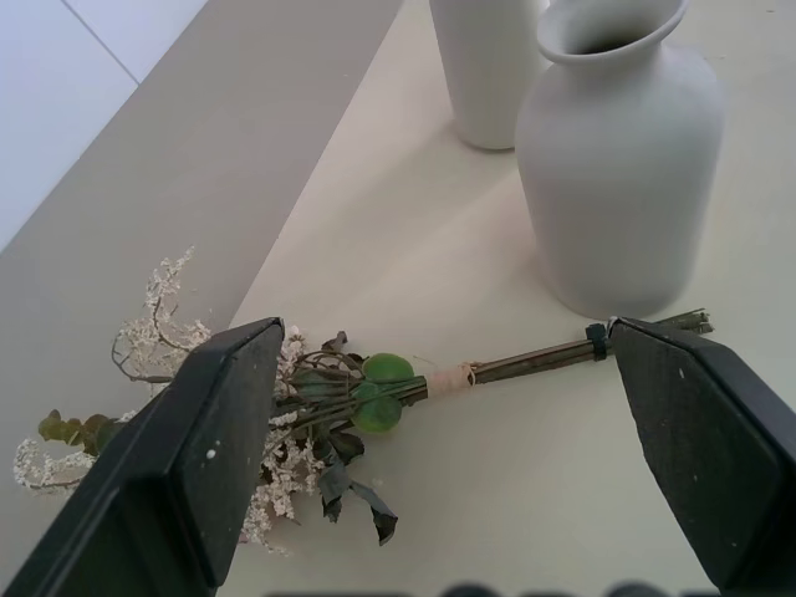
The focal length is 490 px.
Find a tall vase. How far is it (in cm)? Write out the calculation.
Position in the image: (620, 124)
Endpoints: (518, 158), (717, 158)
Apparent span = 717 - 518 = 199 px
Actual span ~ 7.4 cm
Distance = focal length * actual span / apparent span = 490 * 7.4 / 199 = 18.2 cm
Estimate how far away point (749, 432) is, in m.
0.06
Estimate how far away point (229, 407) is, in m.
0.07
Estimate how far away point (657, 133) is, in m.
0.17
